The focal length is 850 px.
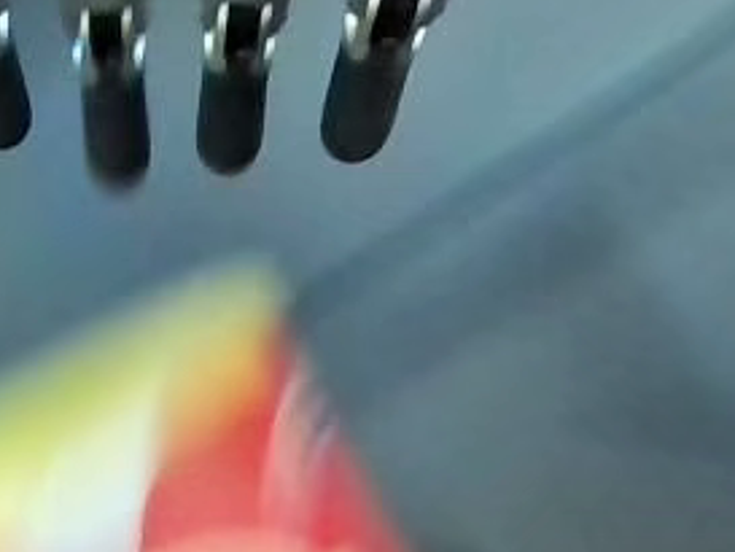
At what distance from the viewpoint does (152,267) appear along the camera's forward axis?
0.955ft

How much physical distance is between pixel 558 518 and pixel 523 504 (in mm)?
11

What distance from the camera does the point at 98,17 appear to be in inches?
4.59

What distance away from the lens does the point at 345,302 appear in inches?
11.61

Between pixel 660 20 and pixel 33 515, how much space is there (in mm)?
269

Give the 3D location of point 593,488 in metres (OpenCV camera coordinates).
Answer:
(0.069, 0.068, 0.292)

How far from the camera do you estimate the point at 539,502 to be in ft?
0.952

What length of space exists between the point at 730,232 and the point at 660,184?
26mm

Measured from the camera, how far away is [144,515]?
14.0 centimetres

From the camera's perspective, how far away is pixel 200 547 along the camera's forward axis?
0.460ft

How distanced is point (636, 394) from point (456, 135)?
0.335 ft

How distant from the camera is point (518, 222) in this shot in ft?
0.999

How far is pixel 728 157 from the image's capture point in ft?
1.030

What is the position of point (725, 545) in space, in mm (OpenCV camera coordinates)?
(107, 83, 293)

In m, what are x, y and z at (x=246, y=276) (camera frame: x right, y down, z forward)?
(-0.042, 0.000, 0.293)

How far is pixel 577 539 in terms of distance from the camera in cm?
28.9

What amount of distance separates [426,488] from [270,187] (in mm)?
114
